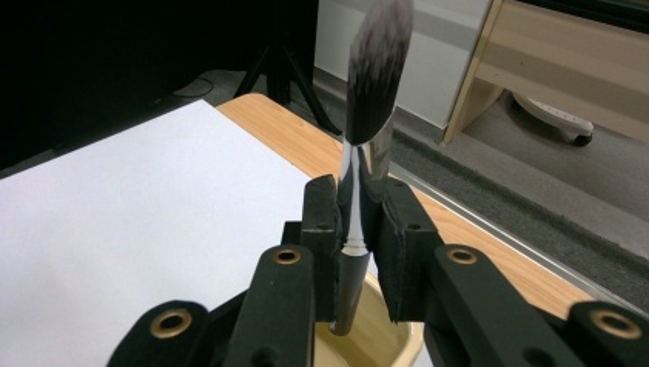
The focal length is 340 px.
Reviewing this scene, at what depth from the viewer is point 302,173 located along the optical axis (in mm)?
403

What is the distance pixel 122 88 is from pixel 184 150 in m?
1.052

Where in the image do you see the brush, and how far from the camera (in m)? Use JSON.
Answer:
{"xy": [366, 153], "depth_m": 0.084}

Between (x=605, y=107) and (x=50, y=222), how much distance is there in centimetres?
135.9

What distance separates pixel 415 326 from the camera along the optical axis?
0.562ft

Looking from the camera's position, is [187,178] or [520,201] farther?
[520,201]

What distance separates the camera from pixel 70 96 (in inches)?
44.76

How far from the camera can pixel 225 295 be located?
0.953 ft

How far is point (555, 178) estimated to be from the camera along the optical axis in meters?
1.359

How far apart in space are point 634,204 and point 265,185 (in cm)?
154.1

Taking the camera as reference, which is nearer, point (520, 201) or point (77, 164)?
point (77, 164)

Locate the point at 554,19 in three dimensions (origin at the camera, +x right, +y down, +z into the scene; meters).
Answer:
(0.686, -0.491, 0.992)

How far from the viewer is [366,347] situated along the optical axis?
9.29 inches

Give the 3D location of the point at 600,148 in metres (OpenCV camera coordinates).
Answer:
(1.254, -0.158, 1.510)

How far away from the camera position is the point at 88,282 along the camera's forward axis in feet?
0.958

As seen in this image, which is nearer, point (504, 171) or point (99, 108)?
point (99, 108)

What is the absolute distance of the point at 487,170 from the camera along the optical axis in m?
1.372

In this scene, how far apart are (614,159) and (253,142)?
5.606ft
